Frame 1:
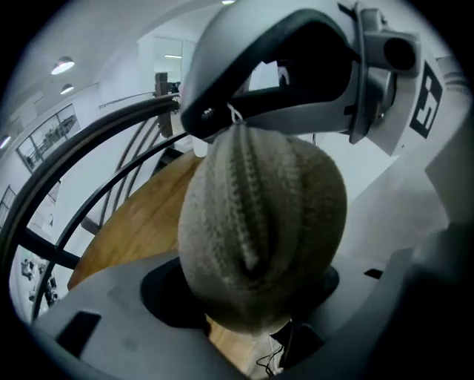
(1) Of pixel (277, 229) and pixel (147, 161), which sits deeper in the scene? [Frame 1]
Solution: pixel (147, 161)
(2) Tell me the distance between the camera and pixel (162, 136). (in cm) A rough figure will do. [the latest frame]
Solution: 172
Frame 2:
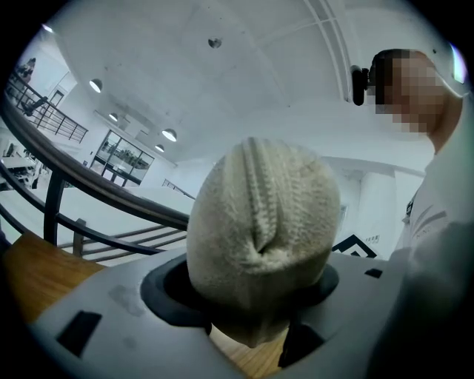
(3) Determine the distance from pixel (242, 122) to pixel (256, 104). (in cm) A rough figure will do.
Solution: 61
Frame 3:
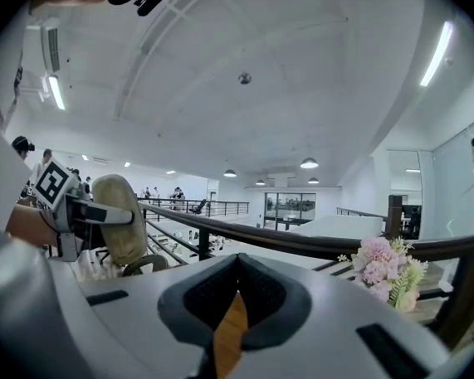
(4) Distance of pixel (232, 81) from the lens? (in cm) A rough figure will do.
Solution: 215
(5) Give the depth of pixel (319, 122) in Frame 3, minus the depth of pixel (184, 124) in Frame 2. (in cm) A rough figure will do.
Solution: -67
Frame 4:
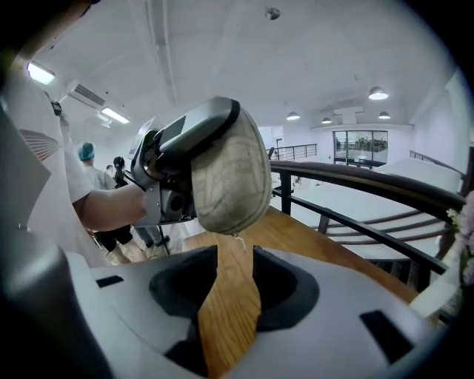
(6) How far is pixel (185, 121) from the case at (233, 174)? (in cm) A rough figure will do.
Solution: 7
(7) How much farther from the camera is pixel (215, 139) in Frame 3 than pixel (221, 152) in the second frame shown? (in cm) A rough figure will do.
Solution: 161
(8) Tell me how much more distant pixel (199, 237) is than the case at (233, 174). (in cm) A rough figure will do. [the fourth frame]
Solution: 50
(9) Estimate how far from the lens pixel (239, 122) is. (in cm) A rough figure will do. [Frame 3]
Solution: 349
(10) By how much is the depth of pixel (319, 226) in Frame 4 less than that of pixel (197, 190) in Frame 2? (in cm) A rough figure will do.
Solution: 135
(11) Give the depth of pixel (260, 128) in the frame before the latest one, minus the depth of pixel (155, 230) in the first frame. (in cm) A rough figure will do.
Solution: 332
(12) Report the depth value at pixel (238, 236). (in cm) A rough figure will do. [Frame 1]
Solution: 7
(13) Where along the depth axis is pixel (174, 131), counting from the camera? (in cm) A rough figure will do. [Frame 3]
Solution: 377
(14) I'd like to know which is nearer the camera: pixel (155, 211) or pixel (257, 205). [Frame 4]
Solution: pixel (257, 205)
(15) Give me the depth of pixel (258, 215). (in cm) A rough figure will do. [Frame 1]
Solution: 7
